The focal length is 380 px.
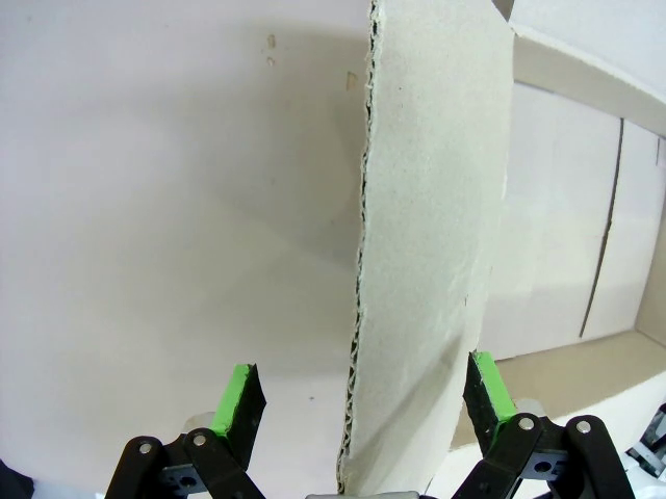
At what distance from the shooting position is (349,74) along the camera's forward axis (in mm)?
257

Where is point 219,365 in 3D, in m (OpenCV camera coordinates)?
(-0.082, 0.084, 0.277)

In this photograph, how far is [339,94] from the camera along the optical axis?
0.259 m

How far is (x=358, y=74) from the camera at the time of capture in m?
0.260

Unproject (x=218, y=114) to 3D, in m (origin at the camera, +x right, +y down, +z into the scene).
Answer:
(-0.071, -0.095, 0.232)

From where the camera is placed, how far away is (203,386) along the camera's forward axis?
27.7 centimetres

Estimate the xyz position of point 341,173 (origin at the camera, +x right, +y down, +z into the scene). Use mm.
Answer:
(13, -63, 274)

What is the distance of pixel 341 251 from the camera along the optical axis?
29.0 cm

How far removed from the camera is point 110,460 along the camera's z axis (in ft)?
0.849

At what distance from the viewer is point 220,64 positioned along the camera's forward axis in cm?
22.3

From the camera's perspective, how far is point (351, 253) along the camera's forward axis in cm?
29.4

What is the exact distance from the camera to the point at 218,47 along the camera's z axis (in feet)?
0.723
